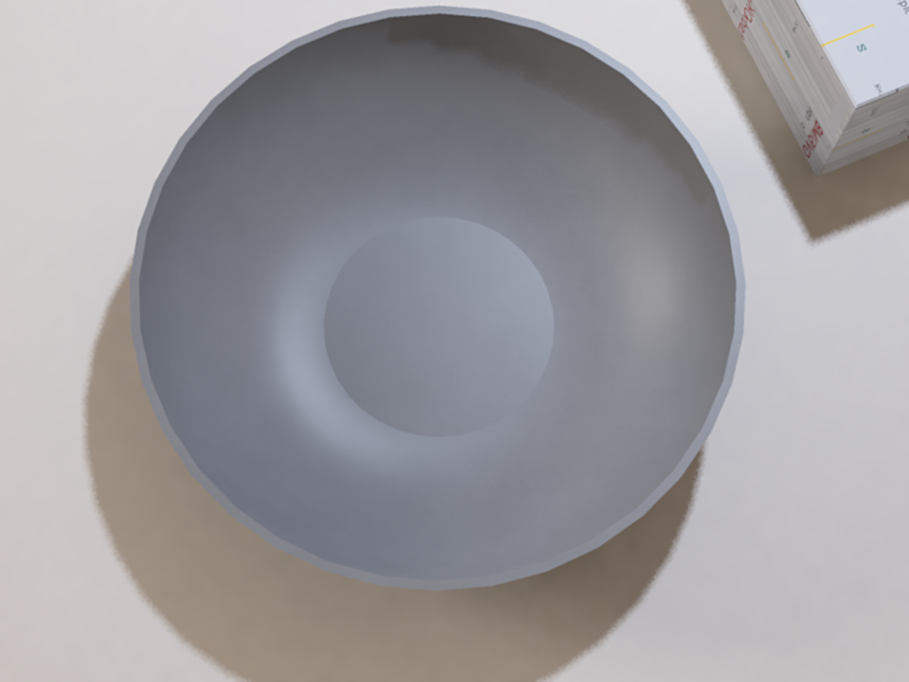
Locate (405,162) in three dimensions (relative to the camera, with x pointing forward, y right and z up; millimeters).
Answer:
(564, -17, 64)

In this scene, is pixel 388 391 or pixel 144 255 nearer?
pixel 144 255

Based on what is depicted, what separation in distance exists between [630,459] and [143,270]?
0.17 metres

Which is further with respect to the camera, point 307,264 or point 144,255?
point 307,264

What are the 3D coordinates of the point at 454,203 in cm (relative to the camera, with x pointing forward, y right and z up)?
(56.4, 0.0, 4.9)

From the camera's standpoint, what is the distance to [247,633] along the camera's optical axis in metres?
0.53

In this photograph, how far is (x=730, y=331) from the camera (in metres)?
0.51

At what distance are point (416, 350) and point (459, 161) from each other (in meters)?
0.07

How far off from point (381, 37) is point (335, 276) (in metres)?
0.08

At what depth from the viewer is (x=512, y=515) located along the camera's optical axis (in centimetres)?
51.9

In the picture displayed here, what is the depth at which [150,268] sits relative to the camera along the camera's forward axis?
514 mm

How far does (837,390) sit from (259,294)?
0.666ft

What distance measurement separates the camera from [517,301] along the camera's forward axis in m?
0.55

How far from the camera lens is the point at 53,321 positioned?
21.89 inches

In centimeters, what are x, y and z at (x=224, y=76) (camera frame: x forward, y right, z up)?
(58.3, -8.5, 9.7)

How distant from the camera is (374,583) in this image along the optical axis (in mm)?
479

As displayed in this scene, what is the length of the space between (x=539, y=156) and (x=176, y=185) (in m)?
0.13

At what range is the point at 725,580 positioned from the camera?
530 mm

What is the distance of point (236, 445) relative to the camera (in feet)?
1.70

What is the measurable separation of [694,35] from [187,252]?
0.673 feet
